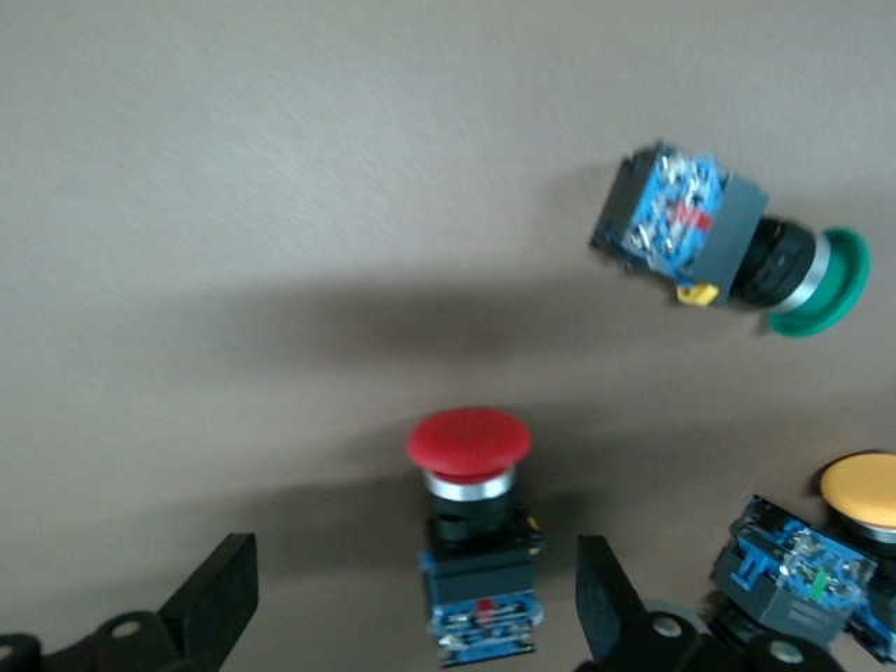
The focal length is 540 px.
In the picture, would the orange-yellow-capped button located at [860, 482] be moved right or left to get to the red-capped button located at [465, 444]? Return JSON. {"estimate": "left"}
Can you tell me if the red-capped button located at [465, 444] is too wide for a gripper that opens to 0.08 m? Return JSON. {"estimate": false}
